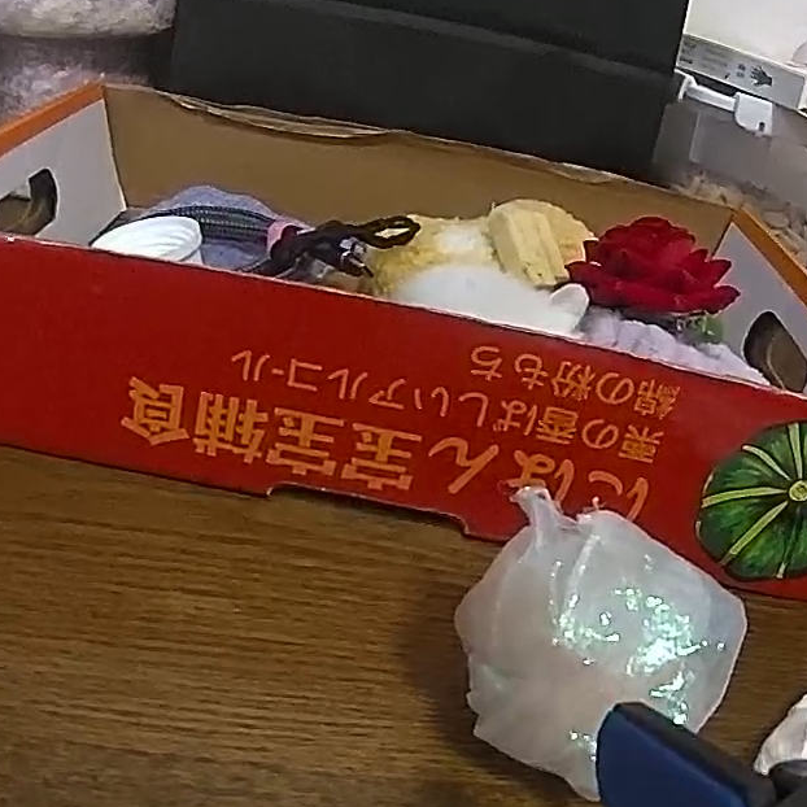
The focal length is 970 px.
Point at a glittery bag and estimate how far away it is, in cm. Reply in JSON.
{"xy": [587, 613], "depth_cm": 17.8}
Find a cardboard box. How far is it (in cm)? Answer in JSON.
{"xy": [247, 384], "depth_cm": 26.3}
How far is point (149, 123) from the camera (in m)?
0.45
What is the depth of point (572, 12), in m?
0.42
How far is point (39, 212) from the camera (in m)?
0.38
